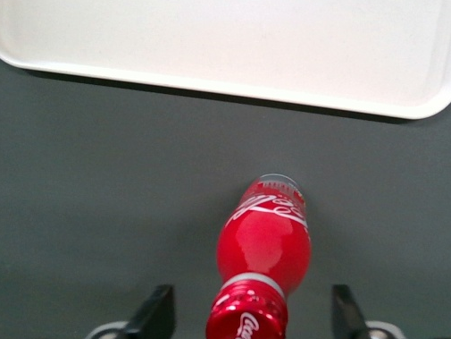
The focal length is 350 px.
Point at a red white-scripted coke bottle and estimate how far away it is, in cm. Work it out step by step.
Pixel: (263, 251)
Endpoints: (218, 267), (302, 278)
Span in the image = √((302 − 218)² + (278 − 267)²) = 85 px
Real span ≈ 4.2 cm
Distance = focal length × real span / span in the image = 350 × 4.2 / 85 = 17.3 cm
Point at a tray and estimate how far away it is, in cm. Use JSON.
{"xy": [370, 38], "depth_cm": 27.0}
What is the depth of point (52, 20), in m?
0.276
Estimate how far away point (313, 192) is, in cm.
29.3
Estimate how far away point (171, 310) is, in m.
0.144
